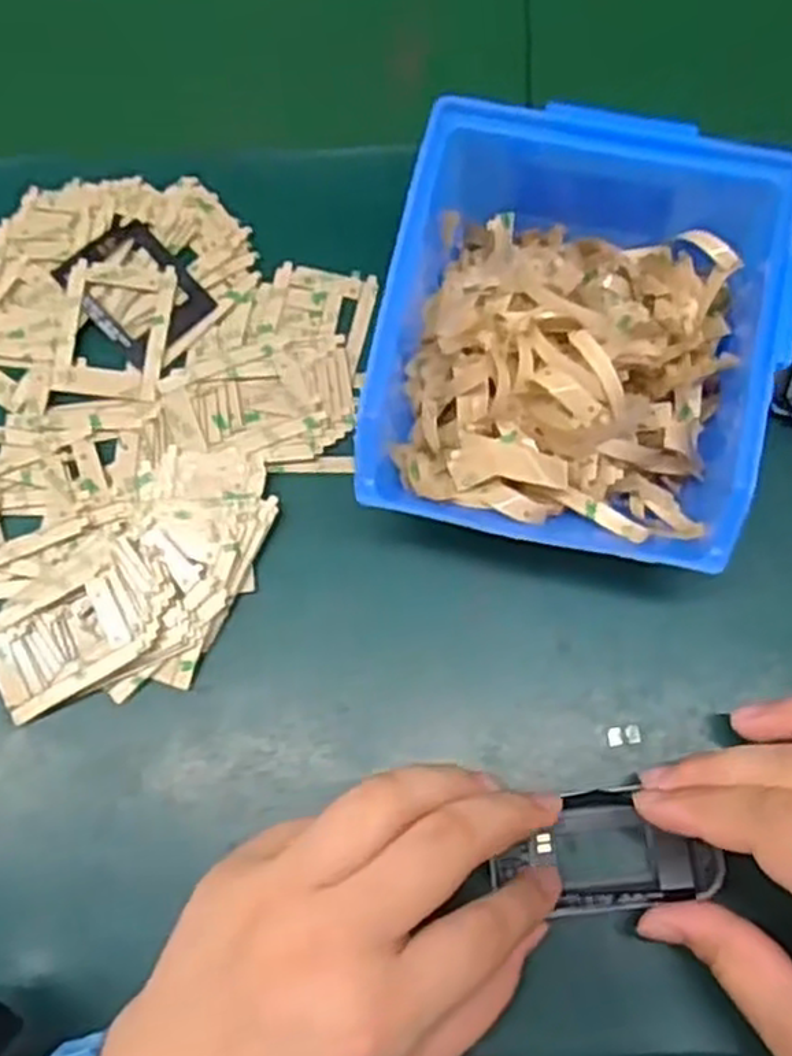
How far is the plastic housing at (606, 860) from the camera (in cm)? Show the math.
Edge pixels: (488, 872), (723, 856)
Actual size ≈ 7.8 cm
Size in the image = √((723 - 488)² + (872 - 856)²) = 236 px
Focal length ≈ 910 px
Distance = focal length · actual size / size in the image = 910 · 7.8 / 236 = 30.1 cm
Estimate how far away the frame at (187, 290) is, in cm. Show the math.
Edge pixels: (97, 237), (182, 342)
Actual size ≈ 5.2 cm
Size in the image = √((182 - 97)² + (342 - 237)²) = 135 px
Distance = focal length · actual size / size in the image = 910 · 5.2 / 135 = 35.1 cm
